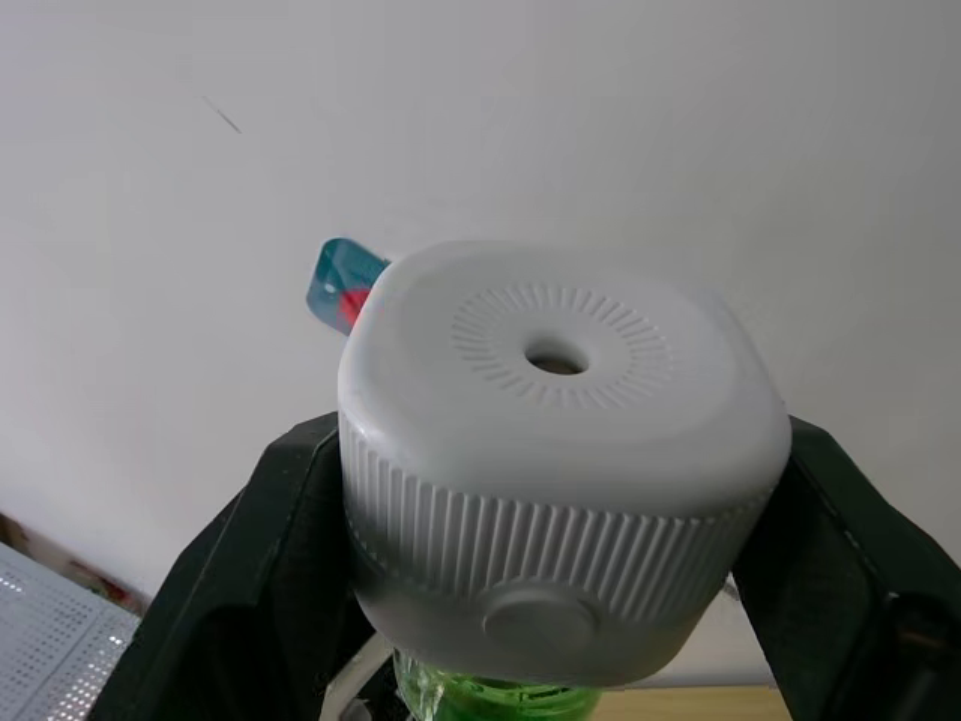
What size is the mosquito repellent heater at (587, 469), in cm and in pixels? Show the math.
True size ≈ 5.0 cm
Edges: (341, 445), (772, 488)
Apparent size = √((772 − 341)² + (488 − 445)²) = 433 px
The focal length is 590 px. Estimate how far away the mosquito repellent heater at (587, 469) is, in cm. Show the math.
Depth = focal length × true size ÷ apparent size = 590 × 5.0 ÷ 433 = 6.8 cm
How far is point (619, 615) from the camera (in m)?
0.070
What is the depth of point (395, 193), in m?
0.256
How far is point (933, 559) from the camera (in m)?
0.061
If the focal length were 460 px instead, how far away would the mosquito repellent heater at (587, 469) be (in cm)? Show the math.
Depth = focal length × true size ÷ apparent size = 460 × 5.0 ÷ 433 = 5.3 cm
